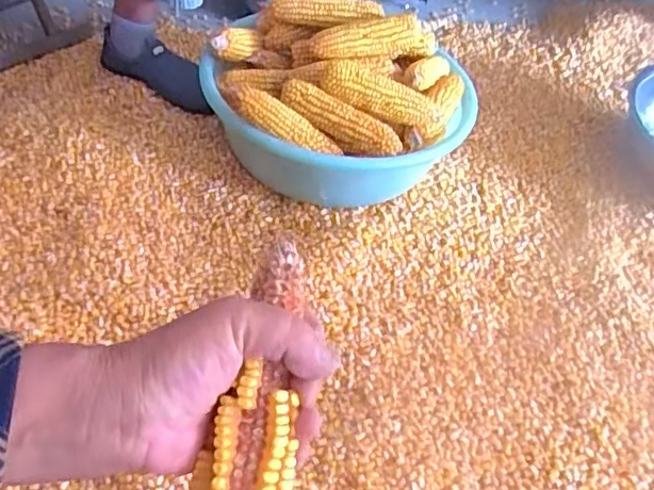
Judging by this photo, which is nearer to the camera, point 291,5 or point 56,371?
point 56,371

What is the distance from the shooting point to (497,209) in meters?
0.988

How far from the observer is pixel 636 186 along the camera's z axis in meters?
0.990

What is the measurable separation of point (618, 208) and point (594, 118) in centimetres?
27.3

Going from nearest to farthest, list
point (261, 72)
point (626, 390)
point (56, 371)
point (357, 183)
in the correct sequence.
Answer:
point (56, 371)
point (626, 390)
point (357, 183)
point (261, 72)

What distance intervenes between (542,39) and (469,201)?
0.608 meters

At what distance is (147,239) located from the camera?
0.878m

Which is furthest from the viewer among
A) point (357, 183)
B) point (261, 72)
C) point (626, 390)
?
point (261, 72)

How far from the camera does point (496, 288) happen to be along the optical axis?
873mm

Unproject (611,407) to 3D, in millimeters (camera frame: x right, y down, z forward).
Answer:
(352, 201, 738)

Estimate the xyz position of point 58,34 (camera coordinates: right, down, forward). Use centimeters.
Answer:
(-60.7, -47.5, 135.0)

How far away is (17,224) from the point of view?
2.899 feet

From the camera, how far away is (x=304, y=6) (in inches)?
38.62

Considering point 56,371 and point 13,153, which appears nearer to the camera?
point 56,371

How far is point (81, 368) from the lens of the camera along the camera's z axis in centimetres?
26.2

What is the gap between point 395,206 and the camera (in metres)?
0.964

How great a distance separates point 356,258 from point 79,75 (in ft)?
2.503

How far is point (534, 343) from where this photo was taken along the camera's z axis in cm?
79.9

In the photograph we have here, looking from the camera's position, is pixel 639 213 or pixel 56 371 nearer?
pixel 56 371

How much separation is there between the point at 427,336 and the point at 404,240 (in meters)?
0.176

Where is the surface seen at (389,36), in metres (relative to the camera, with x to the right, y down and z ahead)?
(0.097, -0.323, 0.928)

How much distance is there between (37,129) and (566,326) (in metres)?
0.903

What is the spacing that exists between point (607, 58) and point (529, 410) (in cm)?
91.0
